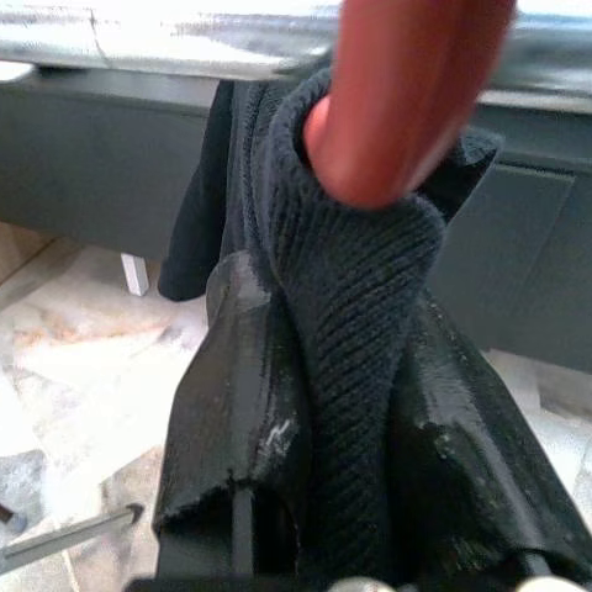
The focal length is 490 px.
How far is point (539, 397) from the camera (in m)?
0.984
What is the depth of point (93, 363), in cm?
108.4
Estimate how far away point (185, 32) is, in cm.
9.4
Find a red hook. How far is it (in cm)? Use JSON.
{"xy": [400, 100], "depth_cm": 6.5}
